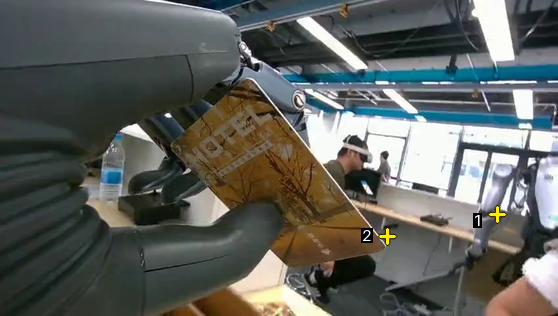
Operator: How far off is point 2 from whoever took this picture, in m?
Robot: about 2.17 m
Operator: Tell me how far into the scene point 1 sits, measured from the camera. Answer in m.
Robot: about 1.56 m
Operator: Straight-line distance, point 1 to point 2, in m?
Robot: about 0.78 m
